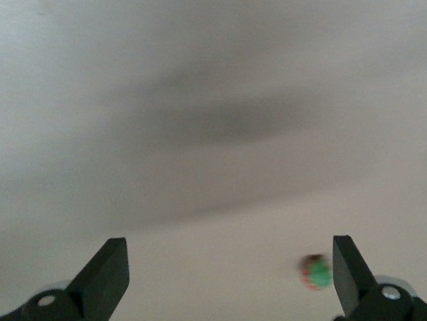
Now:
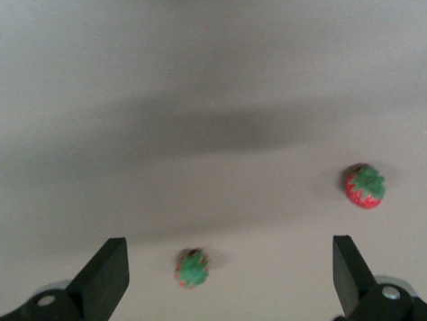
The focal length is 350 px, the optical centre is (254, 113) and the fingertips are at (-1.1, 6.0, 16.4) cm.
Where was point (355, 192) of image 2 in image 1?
out of view
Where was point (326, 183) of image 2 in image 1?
out of view
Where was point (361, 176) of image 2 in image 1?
out of view
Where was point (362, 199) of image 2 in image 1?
out of view
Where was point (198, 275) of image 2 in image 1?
[325, 278]
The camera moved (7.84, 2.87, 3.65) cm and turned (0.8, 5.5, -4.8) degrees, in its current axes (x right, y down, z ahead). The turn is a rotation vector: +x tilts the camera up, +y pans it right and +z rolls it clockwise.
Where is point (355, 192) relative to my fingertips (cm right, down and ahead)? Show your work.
Same point in image 1: out of view, so can't triangulate
Depth ≈ 28.8 cm
Right of the camera = (x − centre x) × depth ÷ focal length = (355 − 254) × 28.8 ÷ 350 = 8.3 cm
Down from the camera = (y − centre y) × depth ÷ focal length = (192 − 113) × 28.8 ÷ 350 = 6.5 cm
From the fingertips = (right, down, depth) − fingertips = (8.3, 6.5, 28.8) − (-1.1, 6.0, 16.4) = (9.4, 0.5, 12.4) cm
If I closed now, would that point be between the fingertips? no
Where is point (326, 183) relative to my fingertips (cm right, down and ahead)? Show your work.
Same point in image 1: out of view, so can't triangulate
Depth ≈ 30.6 cm
Right of the camera = (x − centre x) × depth ÷ focal length = (326 − 254) × 30.6 ÷ 350 = 6.3 cm
Down from the camera = (y − centre y) × depth ÷ focal length = (183 − 113) × 30.6 ÷ 350 = 6.1 cm
From the fingertips = (right, down, depth) − fingertips = (6.3, 6.1, 30.6) − (-1.1, 6.0, 16.4) = (7.4, 0.1, 14.2) cm
If I closed now, would that point be between the fingertips? no
